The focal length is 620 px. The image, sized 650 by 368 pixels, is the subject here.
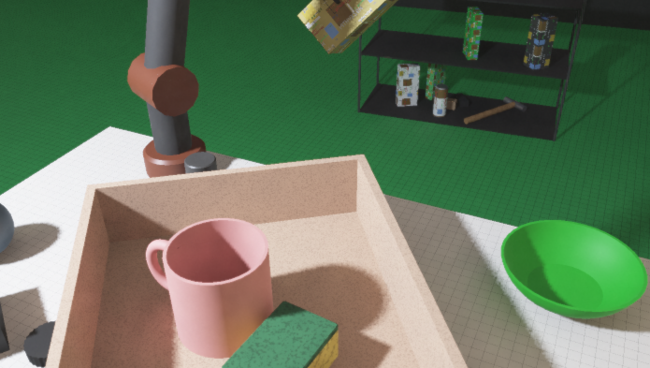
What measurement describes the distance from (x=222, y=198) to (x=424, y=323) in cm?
28.0

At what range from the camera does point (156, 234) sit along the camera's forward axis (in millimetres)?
689

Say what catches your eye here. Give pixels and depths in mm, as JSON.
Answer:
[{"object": "sponge", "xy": [281, 360], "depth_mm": 491}, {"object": "mug", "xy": [217, 304], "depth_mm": 509}]

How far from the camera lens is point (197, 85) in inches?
29.22

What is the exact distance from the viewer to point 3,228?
64.6 centimetres

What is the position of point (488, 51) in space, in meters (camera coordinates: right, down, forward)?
(0.666, -0.537, 2.504)

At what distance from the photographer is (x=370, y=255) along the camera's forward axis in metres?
0.66

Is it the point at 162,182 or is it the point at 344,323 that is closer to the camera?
the point at 344,323

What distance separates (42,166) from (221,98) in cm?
81.7

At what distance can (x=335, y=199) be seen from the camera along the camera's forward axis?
27.99 inches

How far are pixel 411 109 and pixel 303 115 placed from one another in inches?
18.47

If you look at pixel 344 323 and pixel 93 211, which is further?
pixel 93 211

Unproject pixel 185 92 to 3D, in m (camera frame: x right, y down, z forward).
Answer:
(-0.166, -0.109, 0.735)

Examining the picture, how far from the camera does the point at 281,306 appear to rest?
54.2cm

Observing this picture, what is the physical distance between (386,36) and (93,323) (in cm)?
227.7

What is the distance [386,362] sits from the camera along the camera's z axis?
53.8 cm

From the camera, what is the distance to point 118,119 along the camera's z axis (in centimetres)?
261.9

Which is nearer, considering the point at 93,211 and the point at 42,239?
the point at 93,211
